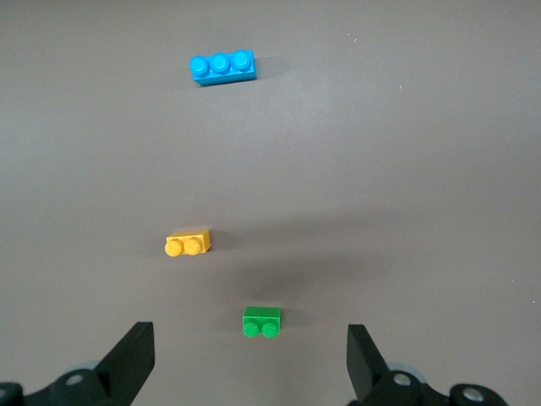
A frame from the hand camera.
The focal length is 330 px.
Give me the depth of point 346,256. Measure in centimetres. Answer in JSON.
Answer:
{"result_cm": 56.5}
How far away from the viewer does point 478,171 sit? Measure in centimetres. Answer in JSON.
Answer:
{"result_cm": 53.0}
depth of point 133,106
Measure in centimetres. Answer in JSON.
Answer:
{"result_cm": 54.1}
